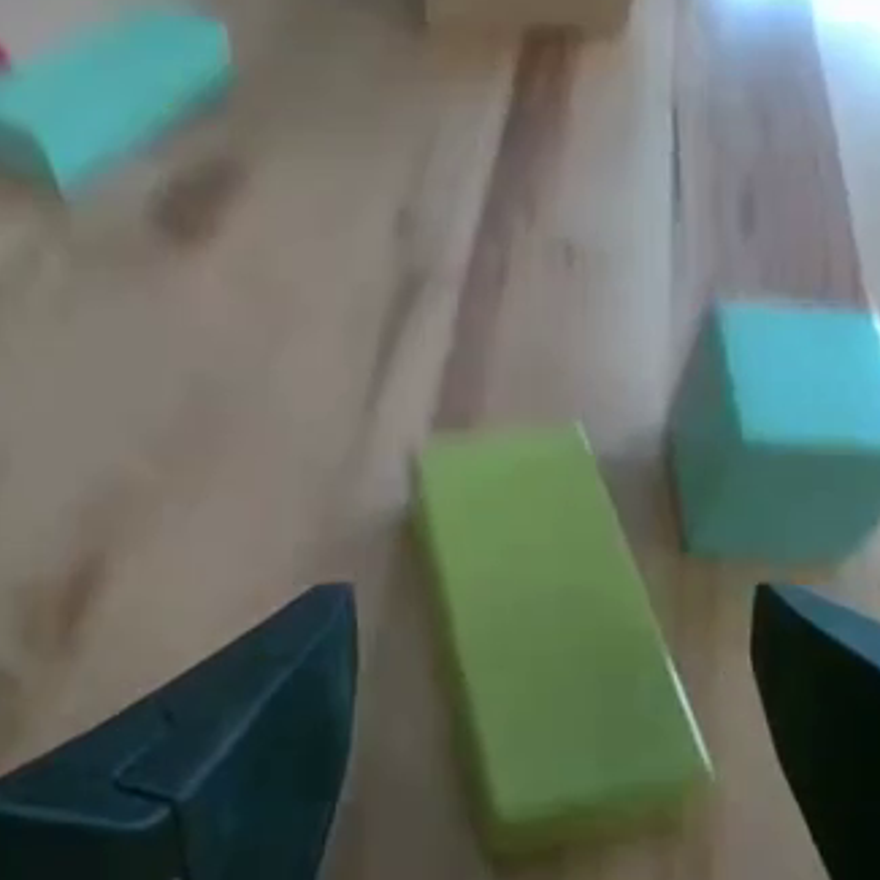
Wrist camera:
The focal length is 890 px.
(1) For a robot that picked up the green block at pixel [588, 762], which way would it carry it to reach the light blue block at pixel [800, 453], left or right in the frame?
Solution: Right.
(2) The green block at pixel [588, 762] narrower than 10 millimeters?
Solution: No.
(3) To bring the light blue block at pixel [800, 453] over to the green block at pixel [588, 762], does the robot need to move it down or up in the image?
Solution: Down.
